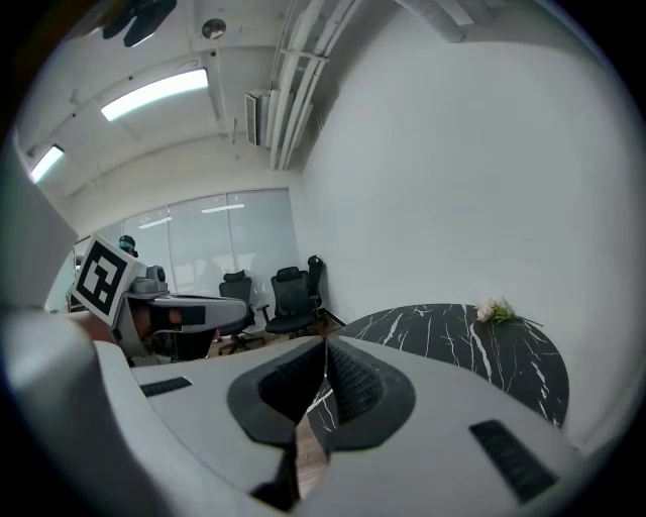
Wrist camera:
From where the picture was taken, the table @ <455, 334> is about 0.4 m away.
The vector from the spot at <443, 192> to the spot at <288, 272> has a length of 2.0 m.
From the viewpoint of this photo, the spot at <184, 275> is 2.1 m away.
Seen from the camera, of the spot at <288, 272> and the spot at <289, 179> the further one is the spot at <289, 179>.
